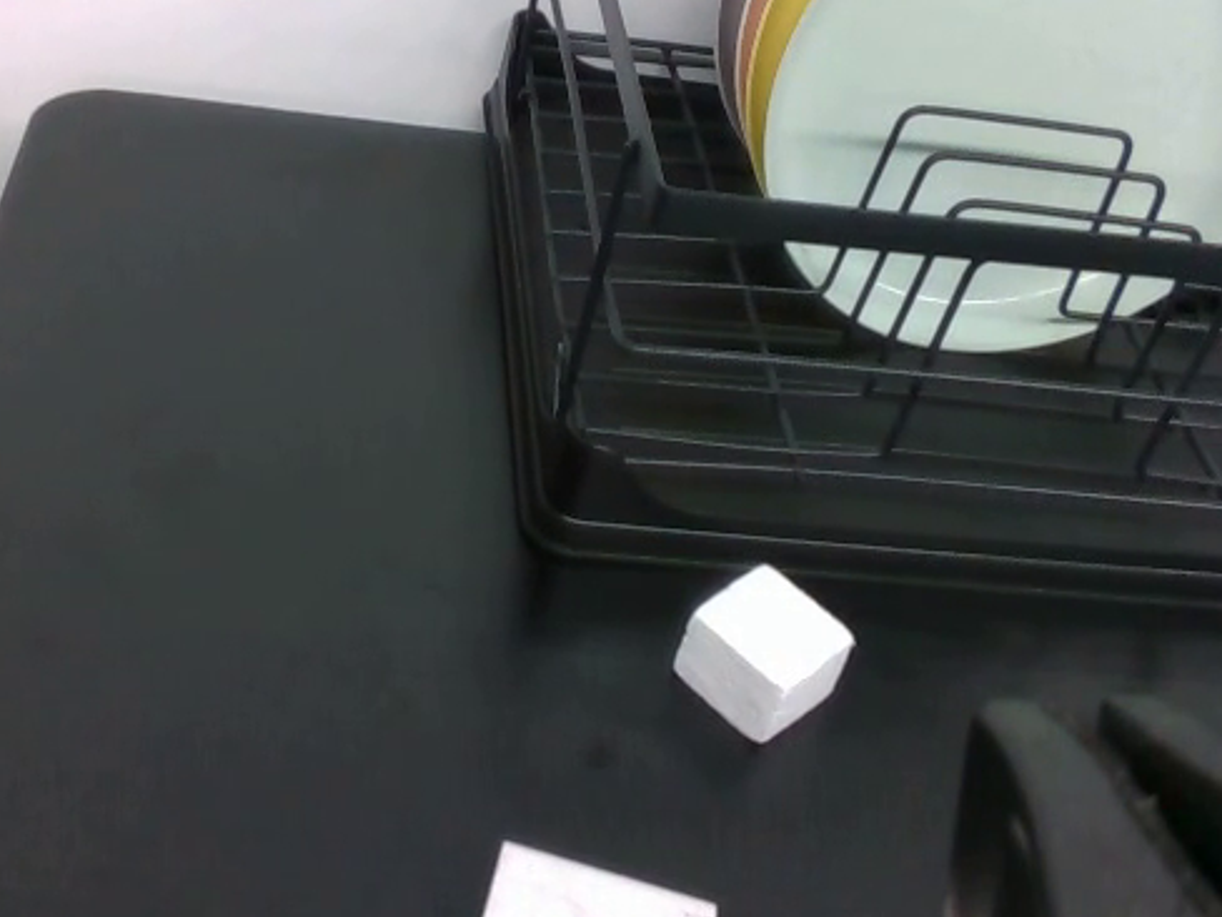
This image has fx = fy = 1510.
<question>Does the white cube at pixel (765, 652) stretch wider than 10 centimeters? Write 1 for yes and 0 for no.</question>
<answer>0</answer>
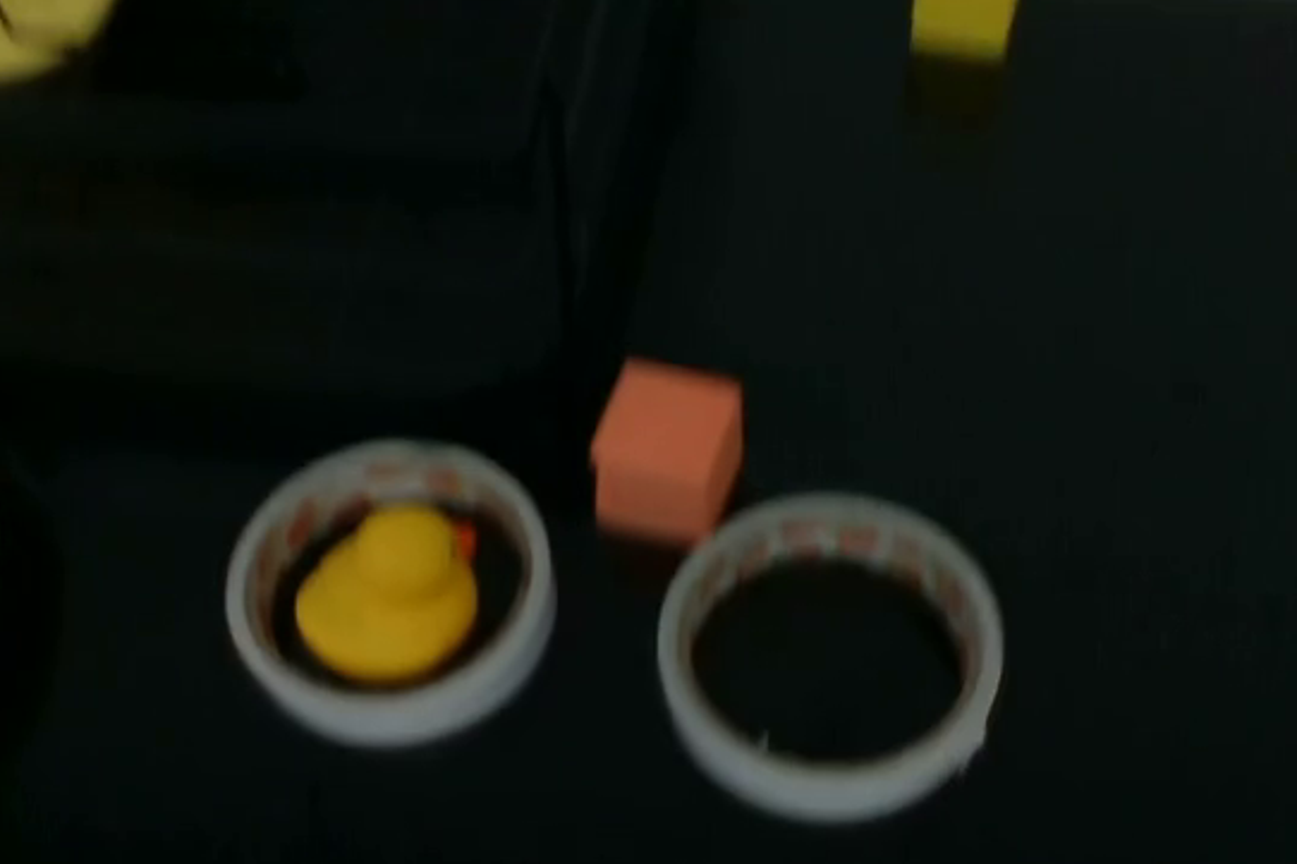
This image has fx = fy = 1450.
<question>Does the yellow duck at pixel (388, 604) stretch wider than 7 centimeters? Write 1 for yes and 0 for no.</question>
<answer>0</answer>
